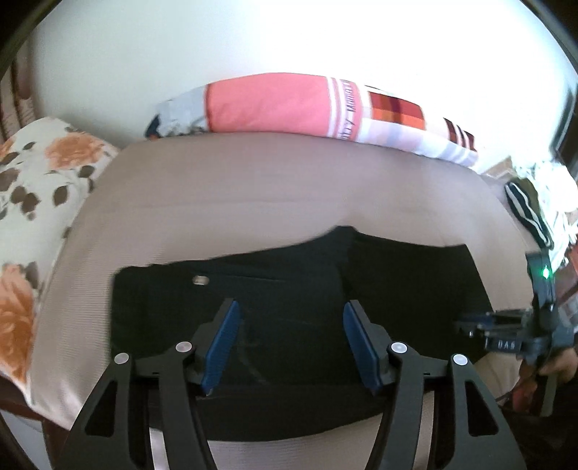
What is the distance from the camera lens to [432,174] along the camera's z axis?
49.3 cm

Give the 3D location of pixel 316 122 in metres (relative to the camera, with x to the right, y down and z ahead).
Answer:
(0.064, -0.264, 0.471)

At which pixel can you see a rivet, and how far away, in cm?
(200, 279), 21.0 cm

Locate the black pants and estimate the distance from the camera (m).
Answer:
(289, 289), 0.229 m

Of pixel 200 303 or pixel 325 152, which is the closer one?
pixel 200 303

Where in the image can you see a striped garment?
(528, 213)

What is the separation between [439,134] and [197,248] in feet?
2.13

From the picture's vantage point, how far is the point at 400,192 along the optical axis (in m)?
0.41

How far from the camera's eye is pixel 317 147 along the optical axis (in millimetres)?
476

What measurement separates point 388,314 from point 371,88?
51.8 cm

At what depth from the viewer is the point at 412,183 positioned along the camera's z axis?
17.36 inches

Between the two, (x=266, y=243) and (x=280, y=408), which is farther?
(x=266, y=243)

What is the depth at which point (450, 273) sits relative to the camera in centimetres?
28.4

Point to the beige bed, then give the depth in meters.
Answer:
(253, 195), 0.347 meters

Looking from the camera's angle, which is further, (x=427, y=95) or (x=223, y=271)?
(x=427, y=95)

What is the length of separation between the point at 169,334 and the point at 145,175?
0.33 metres

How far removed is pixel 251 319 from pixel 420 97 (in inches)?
27.59

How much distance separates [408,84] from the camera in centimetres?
45.5

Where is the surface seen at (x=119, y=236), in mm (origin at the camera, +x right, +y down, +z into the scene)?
(-258, 0, 268)

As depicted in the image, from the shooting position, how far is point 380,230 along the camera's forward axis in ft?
1.08

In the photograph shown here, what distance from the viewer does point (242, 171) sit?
38.8 centimetres

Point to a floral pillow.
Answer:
(32, 202)
